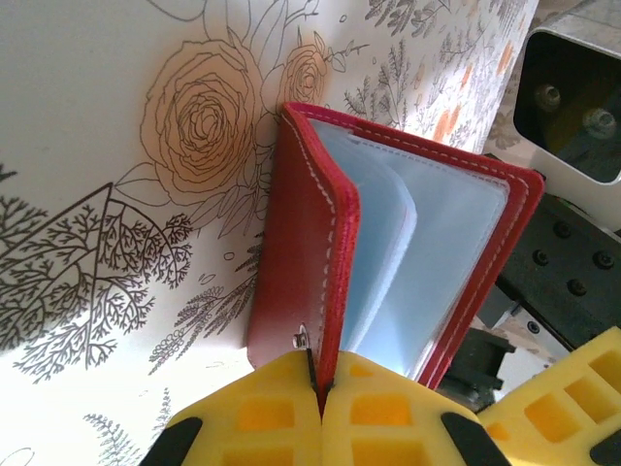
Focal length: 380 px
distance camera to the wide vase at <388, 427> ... Not in view
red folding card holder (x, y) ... <302, 242>
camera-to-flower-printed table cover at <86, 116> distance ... 3 inches
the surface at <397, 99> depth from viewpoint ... 8 inches
